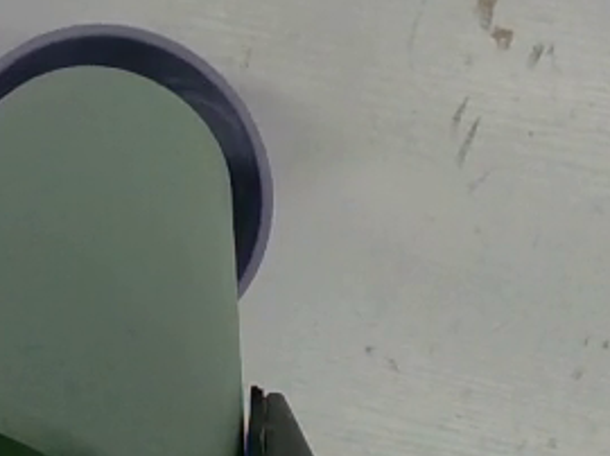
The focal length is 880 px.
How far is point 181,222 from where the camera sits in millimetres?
136

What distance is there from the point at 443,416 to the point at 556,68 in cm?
14.5

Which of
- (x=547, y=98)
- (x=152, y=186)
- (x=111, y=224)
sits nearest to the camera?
(x=111, y=224)

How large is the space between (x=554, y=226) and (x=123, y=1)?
189mm

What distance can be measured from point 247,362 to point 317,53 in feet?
0.418

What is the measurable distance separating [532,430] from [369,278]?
0.093 meters

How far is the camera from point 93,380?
86 mm

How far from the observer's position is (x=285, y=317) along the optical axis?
1.181 feet

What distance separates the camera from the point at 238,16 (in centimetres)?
34.3

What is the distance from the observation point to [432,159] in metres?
0.348

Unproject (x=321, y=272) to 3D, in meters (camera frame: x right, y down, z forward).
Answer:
(0.007, 0.018, 0.357)

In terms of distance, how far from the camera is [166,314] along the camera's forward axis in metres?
0.108

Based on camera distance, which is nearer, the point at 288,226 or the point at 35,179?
the point at 35,179

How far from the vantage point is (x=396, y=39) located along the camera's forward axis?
13.48 inches

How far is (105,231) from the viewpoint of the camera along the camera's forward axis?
0.114m

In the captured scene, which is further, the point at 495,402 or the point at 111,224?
the point at 495,402

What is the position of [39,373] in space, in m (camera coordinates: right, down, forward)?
(-0.025, 0.014, 0.082)

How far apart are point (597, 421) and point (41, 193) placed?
0.302 m

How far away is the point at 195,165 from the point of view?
6.50 inches

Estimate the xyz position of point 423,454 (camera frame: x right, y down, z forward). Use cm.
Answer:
(5.0, 9.5, 36.6)

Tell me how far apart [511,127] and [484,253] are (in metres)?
0.050

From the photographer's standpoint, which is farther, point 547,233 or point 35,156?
point 547,233

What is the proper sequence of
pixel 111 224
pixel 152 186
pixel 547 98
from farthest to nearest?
pixel 547 98
pixel 152 186
pixel 111 224
